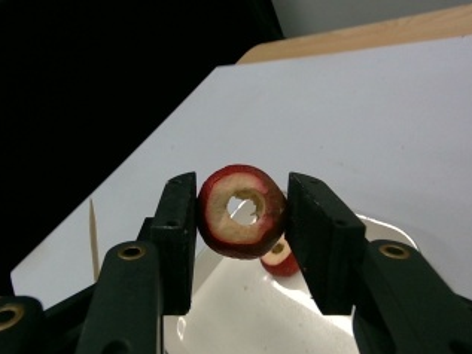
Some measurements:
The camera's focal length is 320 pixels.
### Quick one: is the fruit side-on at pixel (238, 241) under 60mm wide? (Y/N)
Y

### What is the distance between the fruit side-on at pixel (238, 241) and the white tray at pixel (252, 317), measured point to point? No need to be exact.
approx. 154mm

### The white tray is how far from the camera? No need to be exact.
approx. 223mm

